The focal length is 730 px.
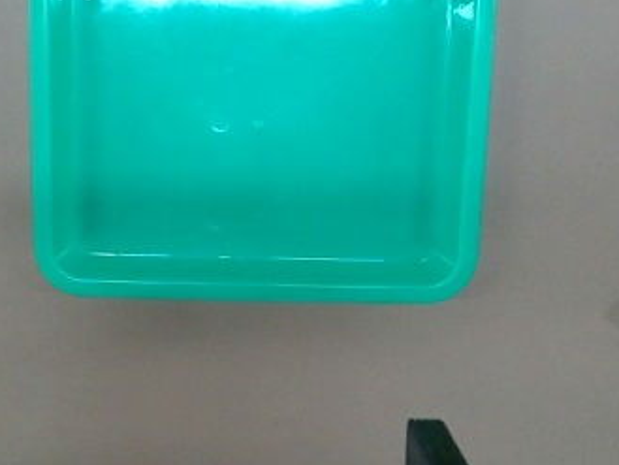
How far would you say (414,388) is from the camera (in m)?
0.612

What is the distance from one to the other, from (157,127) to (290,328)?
0.625 ft

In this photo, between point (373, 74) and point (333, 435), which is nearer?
point (373, 74)

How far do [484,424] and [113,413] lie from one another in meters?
0.301

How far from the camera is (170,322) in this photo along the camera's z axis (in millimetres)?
579

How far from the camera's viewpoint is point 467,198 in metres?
0.548

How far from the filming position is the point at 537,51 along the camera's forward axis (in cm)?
55.6

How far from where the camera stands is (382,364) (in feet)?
1.983

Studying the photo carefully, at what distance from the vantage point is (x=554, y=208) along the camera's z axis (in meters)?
0.588

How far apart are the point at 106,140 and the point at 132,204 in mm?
53

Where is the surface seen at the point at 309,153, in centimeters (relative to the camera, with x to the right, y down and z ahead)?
(-0.1, -6.1, 55.7)

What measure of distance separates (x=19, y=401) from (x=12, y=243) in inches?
5.17

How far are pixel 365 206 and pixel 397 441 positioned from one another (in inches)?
7.80

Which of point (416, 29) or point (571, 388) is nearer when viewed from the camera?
point (416, 29)

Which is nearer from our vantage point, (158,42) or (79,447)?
(158,42)

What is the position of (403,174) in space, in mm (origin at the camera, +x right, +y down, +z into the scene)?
(71, -46, 569)

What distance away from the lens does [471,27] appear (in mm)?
522

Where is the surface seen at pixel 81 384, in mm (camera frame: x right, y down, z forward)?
(-183, 122, 584)

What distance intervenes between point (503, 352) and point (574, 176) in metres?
0.151

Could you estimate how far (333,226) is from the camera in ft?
1.878

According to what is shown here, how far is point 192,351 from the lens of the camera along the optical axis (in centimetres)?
58.6
